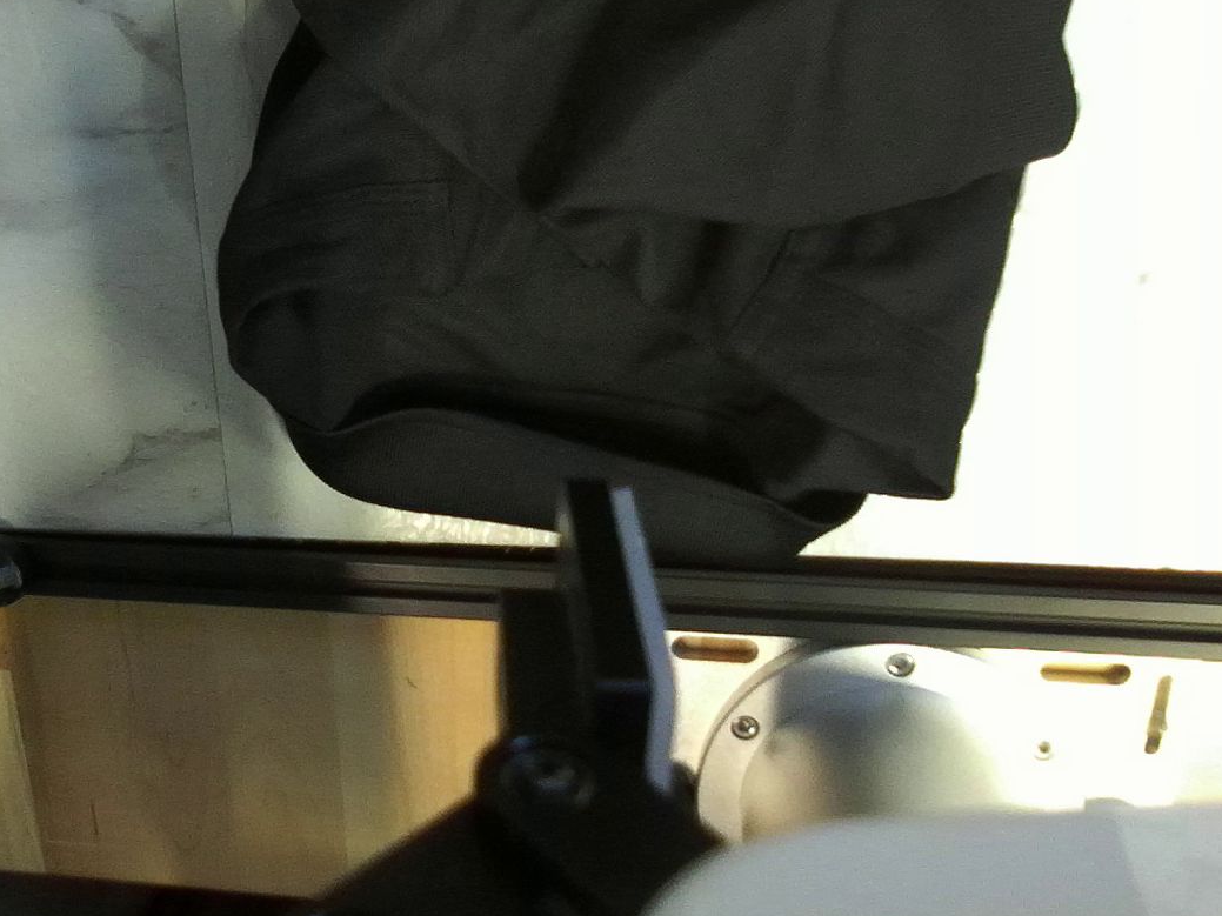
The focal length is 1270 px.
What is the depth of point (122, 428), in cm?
44.8
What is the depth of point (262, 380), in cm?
35.5
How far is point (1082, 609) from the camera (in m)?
0.402
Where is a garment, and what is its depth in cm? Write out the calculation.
Location: (670, 100)
Edge pixels: (231, 218), (1010, 218)
Span in pixels = 1010 - 231 = 779 px
Real span ≈ 21.4 cm
Depth = focal length * real span / span in pixels = 1270 * 21.4 / 779 = 34.9 cm
